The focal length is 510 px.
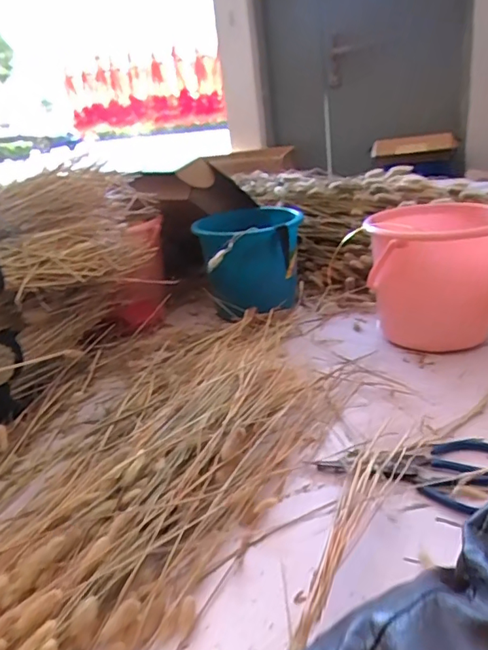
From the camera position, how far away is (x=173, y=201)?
1019mm

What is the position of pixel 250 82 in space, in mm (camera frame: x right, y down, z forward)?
(31, -1227, 2588)

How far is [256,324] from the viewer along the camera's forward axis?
3.096 ft

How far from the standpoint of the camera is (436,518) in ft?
1.607

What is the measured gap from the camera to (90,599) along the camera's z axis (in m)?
0.412

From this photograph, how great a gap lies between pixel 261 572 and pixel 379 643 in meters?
0.241

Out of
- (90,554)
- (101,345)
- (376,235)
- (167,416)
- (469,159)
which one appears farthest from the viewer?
(469,159)

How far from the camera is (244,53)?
2.468 metres

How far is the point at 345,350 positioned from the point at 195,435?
0.345 m

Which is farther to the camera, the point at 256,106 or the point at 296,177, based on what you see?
the point at 256,106

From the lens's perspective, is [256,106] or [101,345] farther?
[256,106]

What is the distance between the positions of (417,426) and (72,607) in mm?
426

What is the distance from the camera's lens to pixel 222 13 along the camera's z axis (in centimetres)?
239.0

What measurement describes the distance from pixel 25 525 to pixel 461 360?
2.074 feet

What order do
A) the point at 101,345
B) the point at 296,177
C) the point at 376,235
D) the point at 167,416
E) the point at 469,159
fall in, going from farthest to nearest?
the point at 469,159
the point at 296,177
the point at 101,345
the point at 376,235
the point at 167,416

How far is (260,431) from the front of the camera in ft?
2.084

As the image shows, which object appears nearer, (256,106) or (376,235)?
(376,235)

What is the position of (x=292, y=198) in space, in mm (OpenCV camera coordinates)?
(112, -294, 1187)

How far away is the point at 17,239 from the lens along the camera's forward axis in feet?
2.334

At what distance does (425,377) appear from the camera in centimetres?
74.5

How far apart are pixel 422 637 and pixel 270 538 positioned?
0.281 metres

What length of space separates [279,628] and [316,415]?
1.021 feet

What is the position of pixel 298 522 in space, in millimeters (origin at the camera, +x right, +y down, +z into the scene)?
(57, 205, 530)
